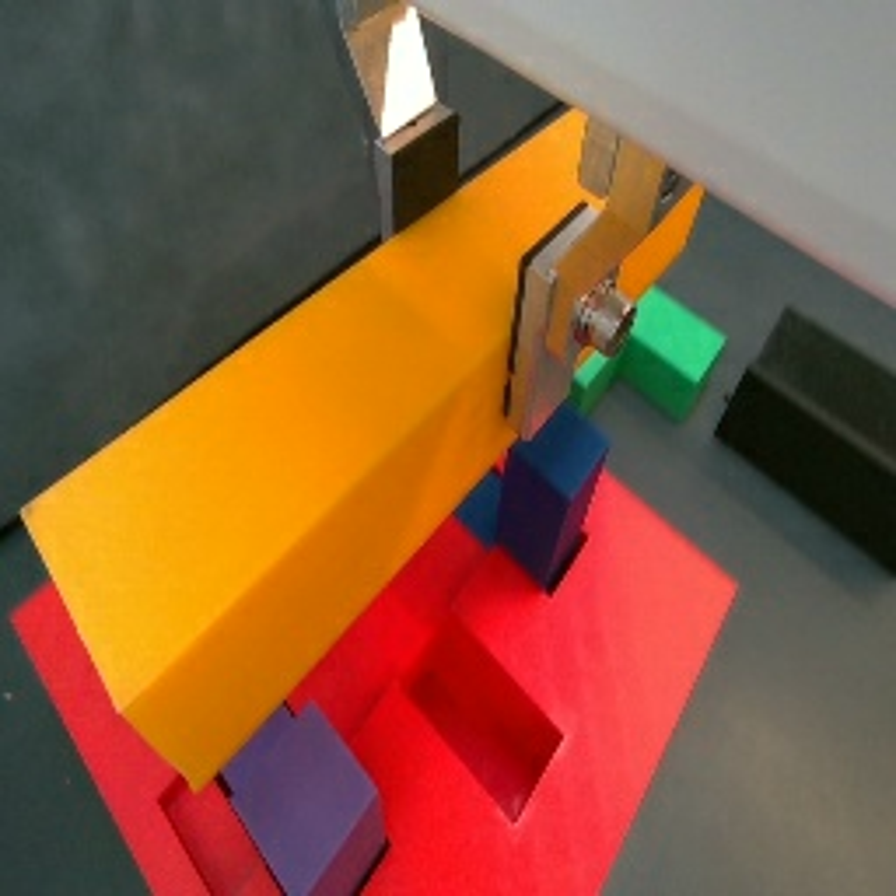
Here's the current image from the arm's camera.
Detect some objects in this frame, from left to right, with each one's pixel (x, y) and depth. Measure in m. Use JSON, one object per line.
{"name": "blue block", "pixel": [299, 792], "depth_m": 0.154}
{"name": "blue block", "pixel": [481, 505], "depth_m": 0.281}
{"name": "red board with slots", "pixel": [512, 736], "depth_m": 0.258}
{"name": "blue block", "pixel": [551, 477], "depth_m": 0.209}
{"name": "green block", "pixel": [593, 379], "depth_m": 0.351}
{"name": "green block", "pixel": [670, 355], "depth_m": 0.362}
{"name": "black rectangular block", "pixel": [813, 411], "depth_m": 0.317}

